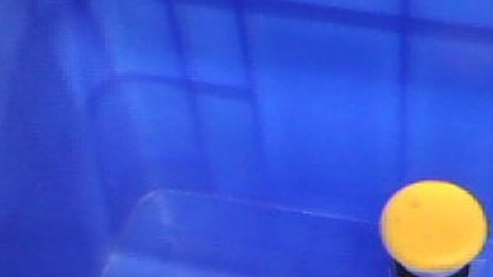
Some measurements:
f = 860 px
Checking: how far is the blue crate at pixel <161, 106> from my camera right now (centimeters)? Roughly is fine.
36 cm
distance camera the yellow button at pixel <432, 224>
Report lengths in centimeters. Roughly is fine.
30 cm
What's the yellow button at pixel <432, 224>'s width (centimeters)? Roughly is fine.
4 cm
